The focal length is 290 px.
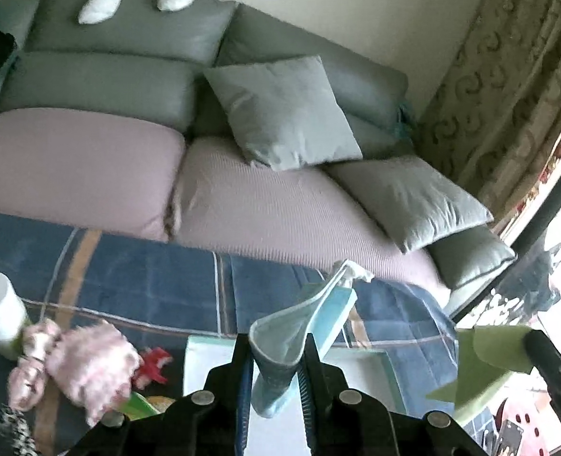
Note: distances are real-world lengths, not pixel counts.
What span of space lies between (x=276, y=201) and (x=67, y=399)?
0.551 meters

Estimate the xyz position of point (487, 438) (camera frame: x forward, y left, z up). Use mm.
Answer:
(336, -402, -373)

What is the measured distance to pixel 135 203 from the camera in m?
0.497

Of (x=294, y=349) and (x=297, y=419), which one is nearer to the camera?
(x=294, y=349)

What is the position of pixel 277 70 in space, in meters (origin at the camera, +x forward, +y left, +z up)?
(0.800, 0.007, 0.483)

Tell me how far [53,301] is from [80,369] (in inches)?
4.94

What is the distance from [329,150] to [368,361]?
0.621m

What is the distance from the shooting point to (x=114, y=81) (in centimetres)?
72.5

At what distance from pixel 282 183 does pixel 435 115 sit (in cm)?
115.2

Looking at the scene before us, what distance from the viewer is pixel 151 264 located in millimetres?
382

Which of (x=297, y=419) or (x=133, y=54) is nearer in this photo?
(x=297, y=419)

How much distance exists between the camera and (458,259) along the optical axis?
0.739 m

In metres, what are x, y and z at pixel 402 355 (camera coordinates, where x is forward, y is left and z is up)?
(0.425, -0.207, -0.207)

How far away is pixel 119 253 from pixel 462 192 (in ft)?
2.974

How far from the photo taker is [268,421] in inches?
10.73

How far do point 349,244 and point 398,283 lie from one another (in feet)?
0.465

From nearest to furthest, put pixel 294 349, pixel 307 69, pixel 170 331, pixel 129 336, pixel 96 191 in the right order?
pixel 294 349 → pixel 129 336 → pixel 170 331 → pixel 96 191 → pixel 307 69

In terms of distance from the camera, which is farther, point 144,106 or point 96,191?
point 144,106

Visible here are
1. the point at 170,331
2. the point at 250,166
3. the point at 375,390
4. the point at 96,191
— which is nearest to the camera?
the point at 170,331

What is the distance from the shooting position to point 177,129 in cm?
86.9

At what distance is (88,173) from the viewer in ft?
1.608

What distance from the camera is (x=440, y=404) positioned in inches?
14.15

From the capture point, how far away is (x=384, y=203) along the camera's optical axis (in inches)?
29.46
